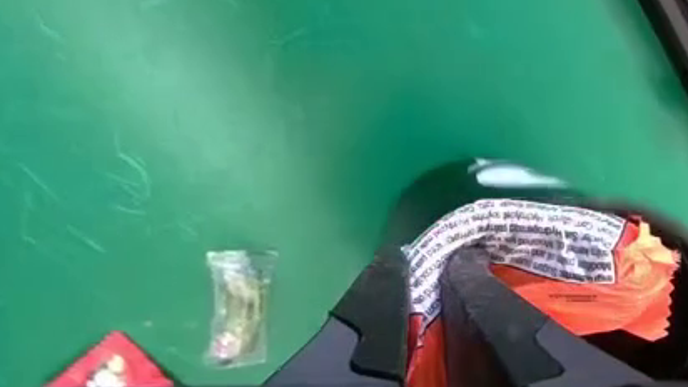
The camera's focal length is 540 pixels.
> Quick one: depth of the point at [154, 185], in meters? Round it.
That's 0.29 m.
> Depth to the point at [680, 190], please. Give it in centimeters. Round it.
Its depth is about 31 cm.
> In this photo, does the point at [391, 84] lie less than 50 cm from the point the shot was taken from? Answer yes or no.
Yes.
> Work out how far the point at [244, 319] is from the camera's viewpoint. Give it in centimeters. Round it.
The point at [244, 319] sits about 31 cm away.
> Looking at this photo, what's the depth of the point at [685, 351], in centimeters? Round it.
The depth is 23 cm.
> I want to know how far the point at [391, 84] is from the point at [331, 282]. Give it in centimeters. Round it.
approx 12 cm
